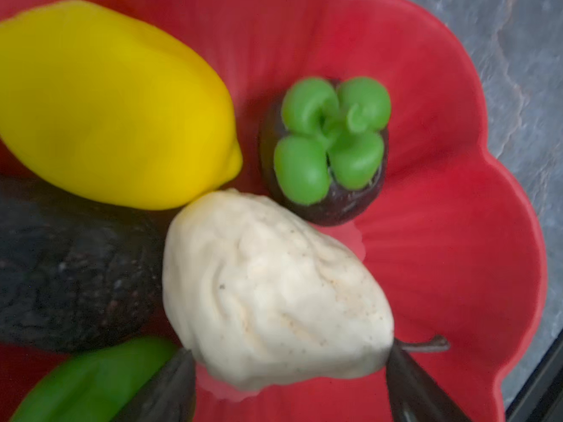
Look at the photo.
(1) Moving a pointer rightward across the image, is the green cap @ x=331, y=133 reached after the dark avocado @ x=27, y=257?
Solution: Yes
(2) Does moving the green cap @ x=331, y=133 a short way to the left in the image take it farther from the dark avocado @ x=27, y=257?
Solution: No
